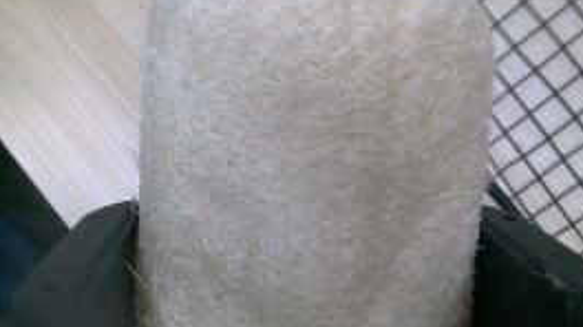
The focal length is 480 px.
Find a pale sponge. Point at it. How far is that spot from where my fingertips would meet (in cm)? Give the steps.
Where the fingertips would meet: pixel (291, 230), depth ≈ 11.2 cm
Pale sponge: pixel (316, 93), depth ≈ 6.4 cm
Forward = object depth − fingertip depth = 6.4 − 11.2 = -4.8 cm
Right of the fingertips ≈ 0.0 cm
Down from the fingertips ≈ -2.1 cm
Total distance = √(forward² + right² + down²) = √((-4.8)² + 0.0² + (-2.1)²) = 5.2 cm
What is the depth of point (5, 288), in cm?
36.4
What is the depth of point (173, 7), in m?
0.070
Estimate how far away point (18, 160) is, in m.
0.306
